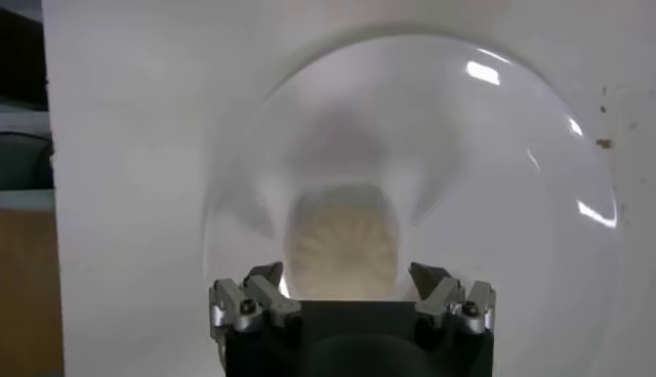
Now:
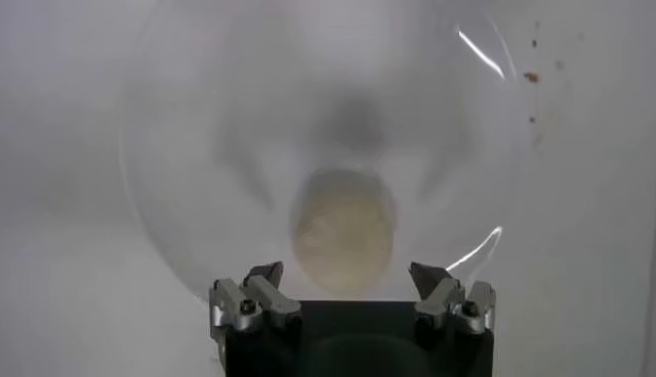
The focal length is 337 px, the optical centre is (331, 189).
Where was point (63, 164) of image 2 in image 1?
[151, 305]
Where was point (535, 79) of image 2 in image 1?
[608, 145]
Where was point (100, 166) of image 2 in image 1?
[187, 302]
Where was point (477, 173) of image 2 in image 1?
[562, 253]
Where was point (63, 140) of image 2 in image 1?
[149, 282]
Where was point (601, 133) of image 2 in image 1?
out of view
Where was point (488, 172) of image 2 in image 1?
[574, 250]
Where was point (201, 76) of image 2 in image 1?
[275, 201]
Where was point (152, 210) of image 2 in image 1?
hidden
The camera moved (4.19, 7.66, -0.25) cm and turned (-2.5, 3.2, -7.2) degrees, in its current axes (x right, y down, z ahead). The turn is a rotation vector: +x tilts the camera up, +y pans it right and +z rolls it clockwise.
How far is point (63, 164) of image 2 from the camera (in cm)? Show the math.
In image 1: (151, 305)
Lens distortion: small
With the camera's turn undone = (151, 305) rotated by (2.5, -3.2, 7.2) degrees = (116, 267)
Disparity in y = 267 - 164 = 103 px
Pixels from centre = 267 - 189 = 78 px
Depth = (focal length * move down - pixels from centre * move ahead) / disparity = (337 * 7.66 - 78 * (-0.25)) / 103 = (2581.42 - (-19.5)) / 103 = 2600.92 / 103 = 25.3 cm
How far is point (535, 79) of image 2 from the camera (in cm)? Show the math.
In image 1: (608, 145)
Lens distortion: small
With the camera's turn undone = (608, 145) rotated by (2.5, -3.2, 7.2) degrees = (583, 165)
Disparity in y = 165 - 79 = 86 px
Pixels from centre = 165 - 189 = -24 px
Depth = (focal length * move down - pixels from centre * move ahead) / disparity = (337 * 7.66 - (-24) * (-0.25)) / 86 = (2581.42 - 6) / 86 = 2575.42 / 86 = 29.9 cm
